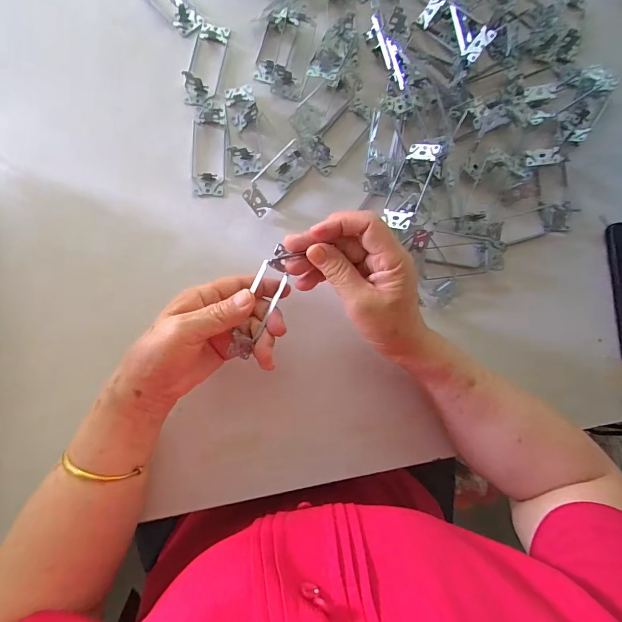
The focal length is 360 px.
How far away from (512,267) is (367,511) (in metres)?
0.414

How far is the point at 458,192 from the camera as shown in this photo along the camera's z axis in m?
0.428

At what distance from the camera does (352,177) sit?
16.32 inches

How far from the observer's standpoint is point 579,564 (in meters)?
0.257

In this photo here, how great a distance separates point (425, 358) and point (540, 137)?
353 millimetres

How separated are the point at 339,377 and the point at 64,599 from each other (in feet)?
1.009

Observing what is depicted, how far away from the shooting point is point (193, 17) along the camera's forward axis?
0.424m

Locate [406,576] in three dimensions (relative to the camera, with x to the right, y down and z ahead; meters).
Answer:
(0.063, 0.175, 0.234)

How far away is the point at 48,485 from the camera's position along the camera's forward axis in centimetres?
29.0

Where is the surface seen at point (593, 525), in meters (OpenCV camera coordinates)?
(0.223, 0.169, 0.281)

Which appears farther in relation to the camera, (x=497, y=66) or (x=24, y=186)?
(x=497, y=66)

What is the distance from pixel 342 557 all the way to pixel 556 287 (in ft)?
1.449

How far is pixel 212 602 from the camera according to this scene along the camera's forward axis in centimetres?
22.7

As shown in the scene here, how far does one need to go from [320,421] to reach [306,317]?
12.4 cm

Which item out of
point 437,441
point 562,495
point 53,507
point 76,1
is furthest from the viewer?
point 76,1

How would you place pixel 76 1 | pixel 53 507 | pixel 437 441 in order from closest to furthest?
pixel 53 507
pixel 437 441
pixel 76 1

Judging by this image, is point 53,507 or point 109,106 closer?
point 53,507

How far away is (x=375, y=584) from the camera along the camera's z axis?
9.28 inches

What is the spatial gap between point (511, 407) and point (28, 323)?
0.479 m

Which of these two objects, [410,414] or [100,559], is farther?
[410,414]

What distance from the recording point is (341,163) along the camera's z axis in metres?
0.418

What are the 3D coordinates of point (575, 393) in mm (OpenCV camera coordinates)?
(351, 110, 472)

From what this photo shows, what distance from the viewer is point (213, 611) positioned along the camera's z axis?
0.728ft
